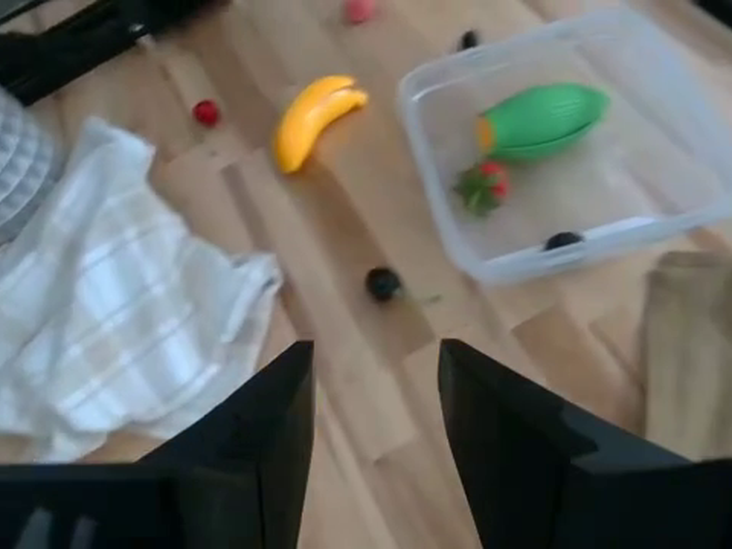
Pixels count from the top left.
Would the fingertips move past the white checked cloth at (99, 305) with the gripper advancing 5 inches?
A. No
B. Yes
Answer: A
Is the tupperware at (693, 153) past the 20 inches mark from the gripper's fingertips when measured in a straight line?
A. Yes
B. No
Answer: B
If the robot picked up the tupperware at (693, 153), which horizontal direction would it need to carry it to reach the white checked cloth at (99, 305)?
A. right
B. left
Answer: B
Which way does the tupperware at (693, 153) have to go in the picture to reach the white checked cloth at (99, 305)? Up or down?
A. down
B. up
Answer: A
